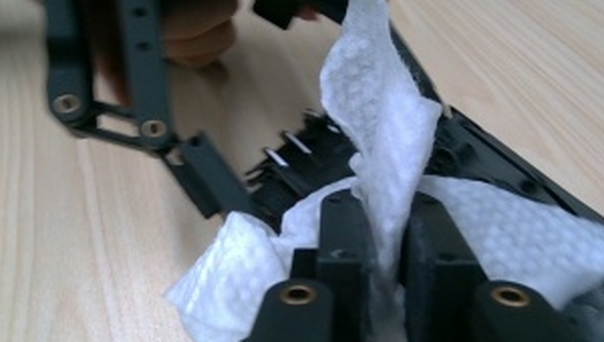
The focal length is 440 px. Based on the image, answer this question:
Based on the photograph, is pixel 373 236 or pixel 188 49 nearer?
pixel 373 236

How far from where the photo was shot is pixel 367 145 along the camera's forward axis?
0.343 feet

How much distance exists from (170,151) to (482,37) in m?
0.18

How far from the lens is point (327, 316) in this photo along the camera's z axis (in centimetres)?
6.1

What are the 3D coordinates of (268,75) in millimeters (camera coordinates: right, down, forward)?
(-16, -47, 223)

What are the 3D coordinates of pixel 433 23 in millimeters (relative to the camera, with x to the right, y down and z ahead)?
(73, -82, 241)

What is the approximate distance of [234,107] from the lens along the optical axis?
209 millimetres

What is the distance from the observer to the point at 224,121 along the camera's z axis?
20.3 centimetres

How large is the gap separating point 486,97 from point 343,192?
0.13 meters

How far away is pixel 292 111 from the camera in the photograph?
20.3cm

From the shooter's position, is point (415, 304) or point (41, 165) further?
point (41, 165)

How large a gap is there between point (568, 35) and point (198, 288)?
22.8 cm

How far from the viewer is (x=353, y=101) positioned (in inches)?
4.33

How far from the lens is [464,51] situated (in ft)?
0.73

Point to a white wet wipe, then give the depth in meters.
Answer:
(381,123), 0.102 meters

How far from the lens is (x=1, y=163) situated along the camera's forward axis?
0.20 m

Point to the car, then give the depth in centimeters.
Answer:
(500, 167), 10.4 centimeters

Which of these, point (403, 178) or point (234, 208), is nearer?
point (403, 178)

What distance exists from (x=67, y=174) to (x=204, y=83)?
7.5cm
